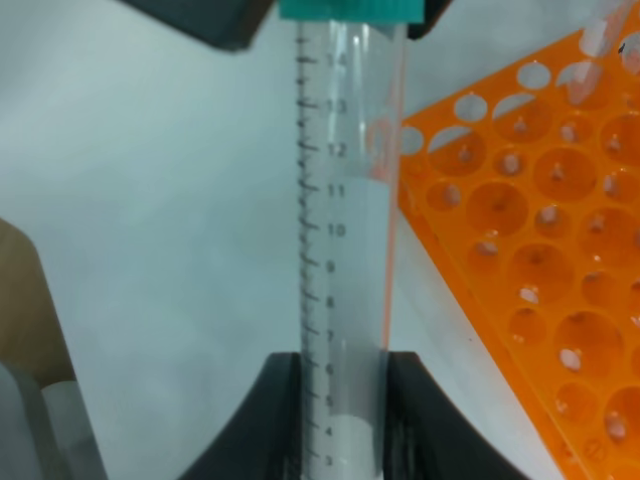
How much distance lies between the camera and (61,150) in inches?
13.42

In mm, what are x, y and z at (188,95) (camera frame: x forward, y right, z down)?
(336, -71, -79)

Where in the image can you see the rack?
(542,260)

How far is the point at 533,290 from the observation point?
0.803 feet

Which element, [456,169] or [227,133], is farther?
[227,133]

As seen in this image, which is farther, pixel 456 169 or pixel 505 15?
pixel 505 15

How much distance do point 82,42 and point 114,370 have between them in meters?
0.183

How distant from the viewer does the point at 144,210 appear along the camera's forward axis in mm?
329

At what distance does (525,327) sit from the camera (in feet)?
0.791

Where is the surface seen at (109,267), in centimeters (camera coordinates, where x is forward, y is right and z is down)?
(32.7, -11.1, 1.4)

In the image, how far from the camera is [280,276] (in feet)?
1.047

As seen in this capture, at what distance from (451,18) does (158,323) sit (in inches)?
8.78

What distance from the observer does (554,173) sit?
0.817ft

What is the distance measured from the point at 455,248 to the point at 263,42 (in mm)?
165

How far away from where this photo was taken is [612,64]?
0.809 ft

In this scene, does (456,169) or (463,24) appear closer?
(456,169)

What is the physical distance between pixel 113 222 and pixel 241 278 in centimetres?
7.6

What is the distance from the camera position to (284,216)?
32.3cm

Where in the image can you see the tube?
[346, 199]
